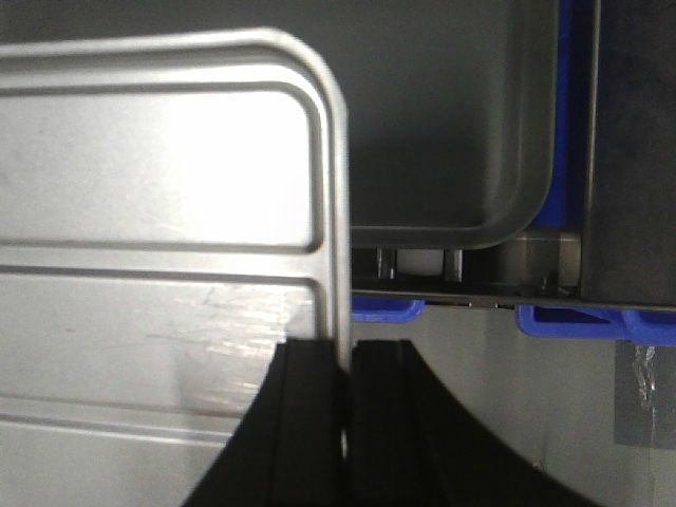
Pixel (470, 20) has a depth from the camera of 24 cm.
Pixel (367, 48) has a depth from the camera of 23 cm.
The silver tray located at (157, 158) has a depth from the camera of 13 cm.
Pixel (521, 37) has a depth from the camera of 25 cm.
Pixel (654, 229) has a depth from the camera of 23 cm.
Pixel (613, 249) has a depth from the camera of 23 cm.
